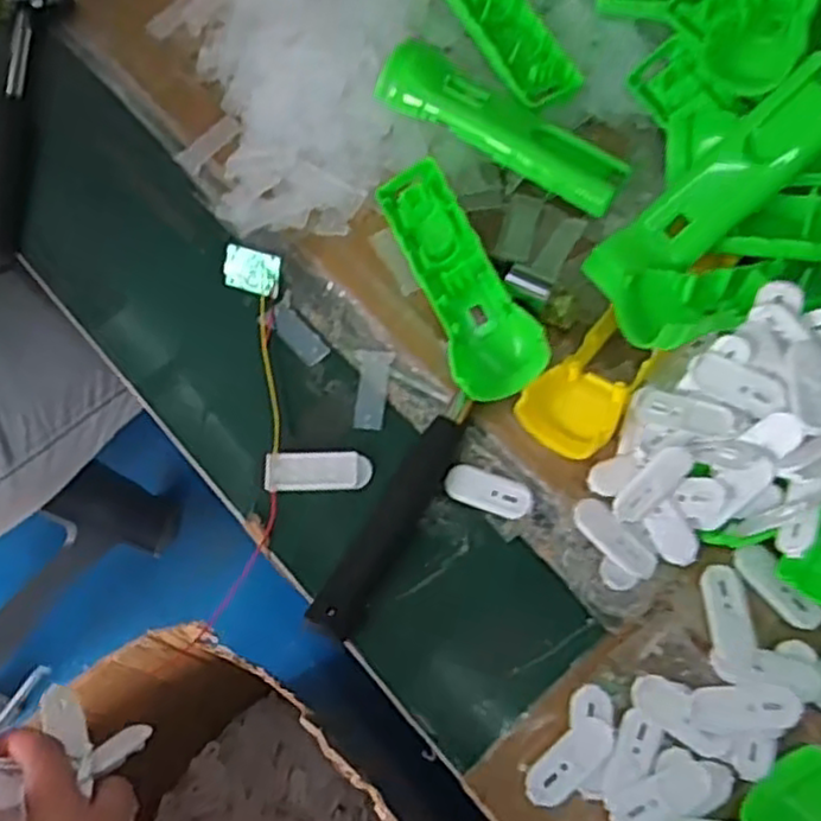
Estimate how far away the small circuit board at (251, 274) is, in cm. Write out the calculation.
Opposite edges: (223, 263), (279, 279)
True size ≈ 3.6 cm
Size in the image = √((279 − 223)² + (279 − 263)²) = 58 px
Focal length ≈ 820 px
Depth = focal length × true size ÷ size in the image = 820 × 3.6 ÷ 58 = 50.9 cm
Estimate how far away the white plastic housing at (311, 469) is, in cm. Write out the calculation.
Opposite edges: (264, 472), (373, 470)
True size ≈ 6.1 cm
Size in the image = √((373 − 264)² + (472 − 470)²) = 109 px
Depth = focal length × true size ÷ size in the image = 820 × 6.1 ÷ 109 = 45.9 cm
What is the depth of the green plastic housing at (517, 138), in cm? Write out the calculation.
Opposite edges: (385, 63), (616, 191)
True size ≈ 16.2 cm
Size in the image = √((616 − 385)² + (191 − 63)²) = 264 px
Depth = focal length × true size ÷ size in the image = 820 × 16.2 ÷ 264 = 50.3 cm
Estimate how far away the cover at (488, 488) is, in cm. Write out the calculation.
Opposite edges: (445, 477), (532, 508)
True size ≈ 5.0 cm
Size in the image = √((532 − 445)² + (508 − 477)²) = 92 px
Depth = focal length × true size ÷ size in the image = 820 × 5.0 ÷ 92 = 44.6 cm
